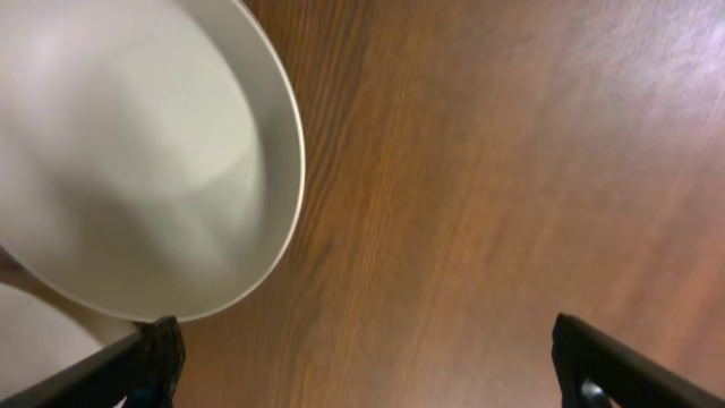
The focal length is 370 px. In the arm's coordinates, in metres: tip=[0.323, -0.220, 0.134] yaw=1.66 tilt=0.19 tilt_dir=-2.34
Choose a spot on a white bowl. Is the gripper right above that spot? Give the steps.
White bowl: pixel (152, 143)
Going straight down, the gripper lands at: (388, 195)
Offset right in the picture ≈ -0.153 m
Offset up in the picture ≈ 0.030 m
Picture right, in the arm's axes = (cos(yaw), sin(yaw)) = (cos(1.66), sin(1.66)) = (-0.089, 0.996)
Picture up, in the arm's axes = (-sin(yaw), cos(yaw)) = (-0.996, -0.089)
Move = offset right × picture right + offset up × picture up = -0.153 × (-0.089, 0.996) + 0.030 × (-0.996, -0.089) = (-0.016, -0.155) m
Target = tip + move = (0.323, -0.220) + (-0.016, -0.155) = (0.307, -0.375) m
Distance to move = √((-0.016)² + (-0.155)²) = 0.156 m
Lined up (within 0.02 m)? 0.156 ≥ 0.02, so no
